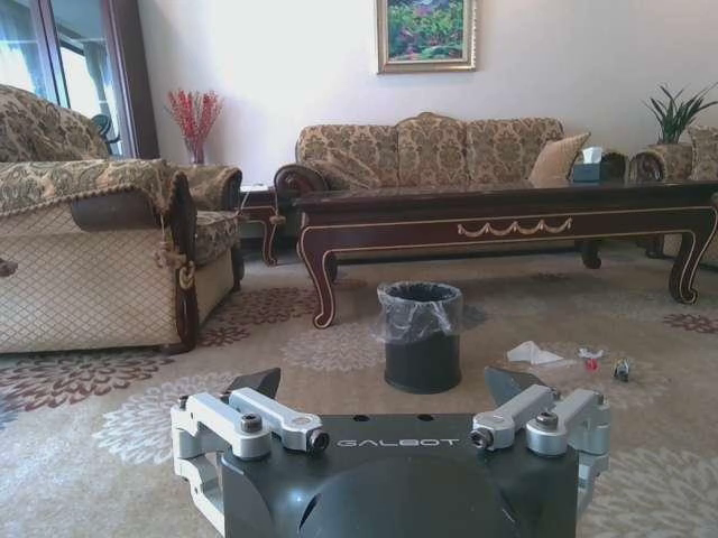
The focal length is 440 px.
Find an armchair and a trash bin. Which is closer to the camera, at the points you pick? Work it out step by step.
Armchair: at (120, 254), depth ≈ 144.7 cm
Trash bin: at (420, 322), depth ≈ 117.7 cm
Compare the depths: 117.7 < 144.7
Answer: trash bin
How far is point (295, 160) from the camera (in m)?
3.633
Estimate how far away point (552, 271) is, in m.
2.496
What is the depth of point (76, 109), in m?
3.077
